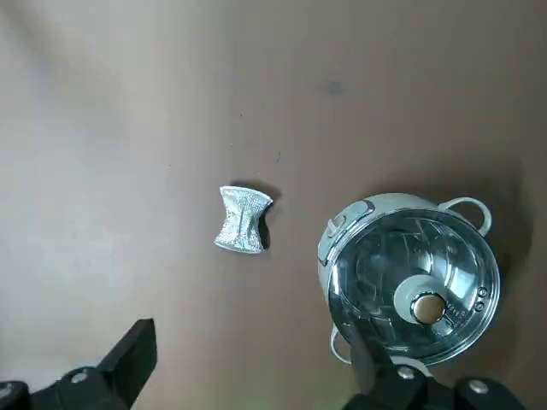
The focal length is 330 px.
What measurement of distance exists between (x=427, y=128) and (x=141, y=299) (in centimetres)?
61.3

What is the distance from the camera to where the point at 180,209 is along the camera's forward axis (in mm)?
608

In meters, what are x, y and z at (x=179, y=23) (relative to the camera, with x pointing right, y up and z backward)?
(-0.160, 0.309, -0.554)

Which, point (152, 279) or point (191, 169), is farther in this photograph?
point (152, 279)

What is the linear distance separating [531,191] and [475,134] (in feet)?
0.463

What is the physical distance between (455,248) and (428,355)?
0.166 m

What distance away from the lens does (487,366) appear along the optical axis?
24.61 inches

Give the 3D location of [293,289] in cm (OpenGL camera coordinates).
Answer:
(3.6, -15.5, -62.1)

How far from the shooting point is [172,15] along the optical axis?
1.812ft

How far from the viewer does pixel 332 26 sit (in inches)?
21.26

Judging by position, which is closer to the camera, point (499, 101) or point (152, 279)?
point (499, 101)

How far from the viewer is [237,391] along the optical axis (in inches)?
26.22

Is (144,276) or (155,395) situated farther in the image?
(155,395)

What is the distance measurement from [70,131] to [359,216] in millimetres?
529

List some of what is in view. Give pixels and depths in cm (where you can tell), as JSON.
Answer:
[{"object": "lidded steel pot", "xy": [409, 278]}, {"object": "crumpled silver sponge", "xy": [242, 221], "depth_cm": 58.1}]

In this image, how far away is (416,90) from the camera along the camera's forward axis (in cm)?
54.9

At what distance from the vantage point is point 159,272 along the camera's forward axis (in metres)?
0.632

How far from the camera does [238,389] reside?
66.5 centimetres
